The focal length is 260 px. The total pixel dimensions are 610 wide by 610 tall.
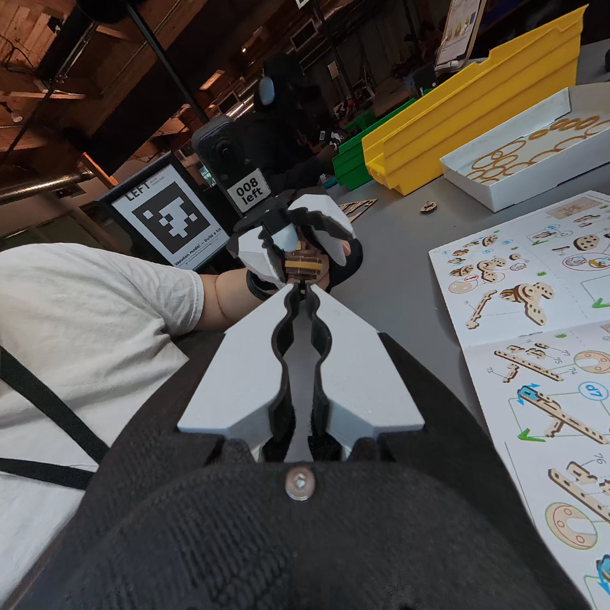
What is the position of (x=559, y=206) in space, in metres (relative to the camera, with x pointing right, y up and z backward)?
(0.241, 0.093, -0.242)

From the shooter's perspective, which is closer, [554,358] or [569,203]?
[554,358]

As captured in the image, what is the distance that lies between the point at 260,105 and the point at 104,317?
4.918ft

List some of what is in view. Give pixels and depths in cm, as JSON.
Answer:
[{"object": "small layered wooden gear assembly", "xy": [303, 264], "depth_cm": 13.3}, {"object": "grey table", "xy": [403, 277], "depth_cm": 29.8}, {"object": "open instruction booklet", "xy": [534, 297], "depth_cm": 18.1}, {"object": "yellow bin", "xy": [462, 132], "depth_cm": 41.0}]

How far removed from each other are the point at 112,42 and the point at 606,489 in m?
5.92

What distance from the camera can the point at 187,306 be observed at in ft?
1.45

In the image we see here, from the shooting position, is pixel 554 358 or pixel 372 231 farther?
pixel 372 231

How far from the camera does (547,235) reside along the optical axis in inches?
8.60

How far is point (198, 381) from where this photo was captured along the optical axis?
77 mm

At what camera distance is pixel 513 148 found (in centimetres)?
37.5

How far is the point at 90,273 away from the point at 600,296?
0.50 m

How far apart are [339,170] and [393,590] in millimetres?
799

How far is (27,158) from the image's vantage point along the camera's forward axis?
426.6cm

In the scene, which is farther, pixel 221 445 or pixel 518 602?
pixel 221 445

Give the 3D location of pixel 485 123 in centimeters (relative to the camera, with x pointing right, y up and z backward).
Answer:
(28.6, 28.7, -40.4)

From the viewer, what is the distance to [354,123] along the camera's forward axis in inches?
54.08

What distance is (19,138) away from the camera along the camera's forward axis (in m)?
3.45

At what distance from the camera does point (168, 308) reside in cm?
41.7
